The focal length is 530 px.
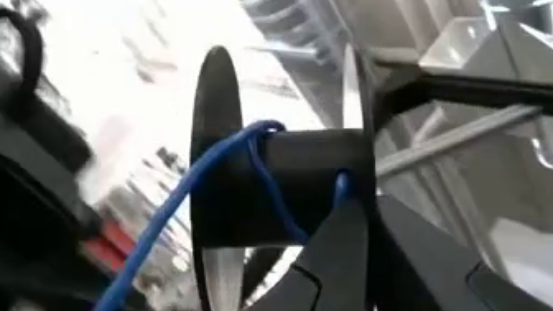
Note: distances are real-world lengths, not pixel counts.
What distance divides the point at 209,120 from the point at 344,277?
2.80 inches

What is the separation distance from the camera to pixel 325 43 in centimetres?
293.3

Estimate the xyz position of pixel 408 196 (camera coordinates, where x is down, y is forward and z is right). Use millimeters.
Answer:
(280, 3627, 913)

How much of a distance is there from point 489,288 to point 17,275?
0.155 meters

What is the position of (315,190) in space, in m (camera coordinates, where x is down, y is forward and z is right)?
(0.008, 0.121, 0.009)

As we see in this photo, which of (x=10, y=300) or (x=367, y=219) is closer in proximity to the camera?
(x=367, y=219)

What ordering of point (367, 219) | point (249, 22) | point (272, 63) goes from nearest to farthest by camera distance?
point (367, 219)
point (249, 22)
point (272, 63)

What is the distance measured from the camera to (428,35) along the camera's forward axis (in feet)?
8.608

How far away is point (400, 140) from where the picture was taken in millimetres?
3416

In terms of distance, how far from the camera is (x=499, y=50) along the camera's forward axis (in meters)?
1.803

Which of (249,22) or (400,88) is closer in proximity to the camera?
(400,88)

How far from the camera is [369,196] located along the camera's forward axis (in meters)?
0.105

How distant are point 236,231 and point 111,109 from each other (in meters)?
6.277

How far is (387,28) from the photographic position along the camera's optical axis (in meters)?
2.944

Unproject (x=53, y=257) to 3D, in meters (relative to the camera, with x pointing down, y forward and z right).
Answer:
(0.033, 0.183, -0.073)

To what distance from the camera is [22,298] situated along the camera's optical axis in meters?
0.174

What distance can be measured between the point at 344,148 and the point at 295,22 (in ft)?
9.233

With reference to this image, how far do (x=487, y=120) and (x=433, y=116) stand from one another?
2.128 metres

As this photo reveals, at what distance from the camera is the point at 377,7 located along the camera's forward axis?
2849mm

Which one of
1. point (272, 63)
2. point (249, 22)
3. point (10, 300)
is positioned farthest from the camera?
point (272, 63)

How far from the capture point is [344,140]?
12.1 centimetres

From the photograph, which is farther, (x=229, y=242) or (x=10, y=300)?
(x=10, y=300)

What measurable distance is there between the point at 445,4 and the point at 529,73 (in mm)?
789
